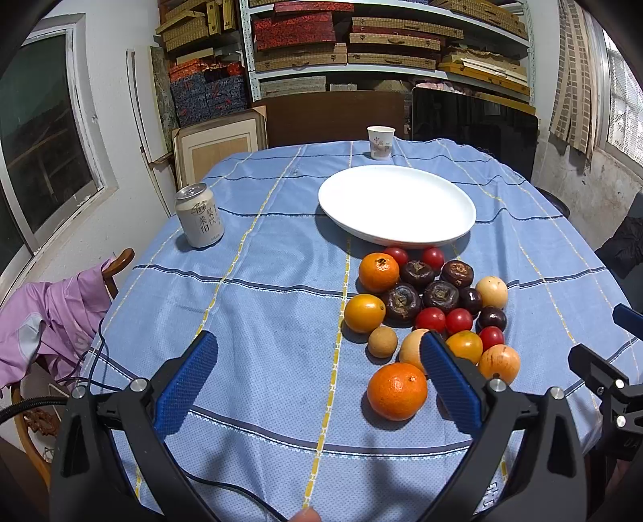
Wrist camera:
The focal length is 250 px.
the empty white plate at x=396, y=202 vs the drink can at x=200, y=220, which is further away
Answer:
The empty white plate.
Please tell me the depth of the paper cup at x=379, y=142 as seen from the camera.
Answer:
Roughly 0.559 m.
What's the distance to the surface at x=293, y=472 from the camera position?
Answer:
Roughly 0.136 m.
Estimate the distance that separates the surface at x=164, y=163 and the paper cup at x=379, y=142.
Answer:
Roughly 1.450 m.
